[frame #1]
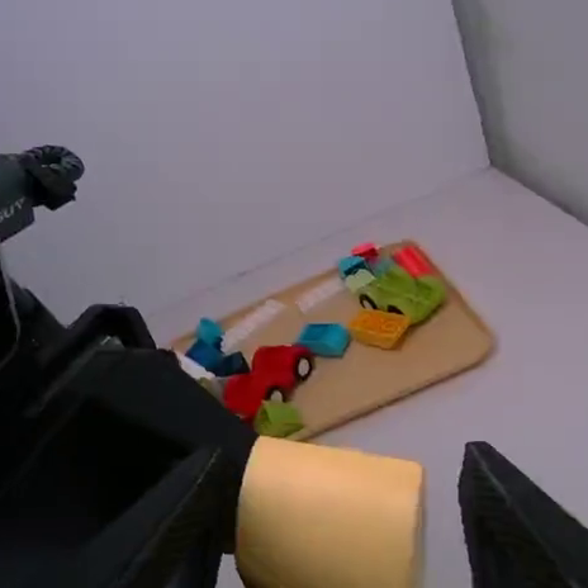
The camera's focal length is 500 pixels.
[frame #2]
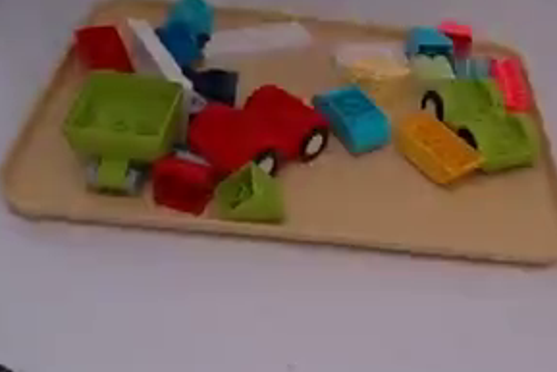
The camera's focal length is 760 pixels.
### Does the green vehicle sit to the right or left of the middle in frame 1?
right

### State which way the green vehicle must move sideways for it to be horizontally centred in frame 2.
right

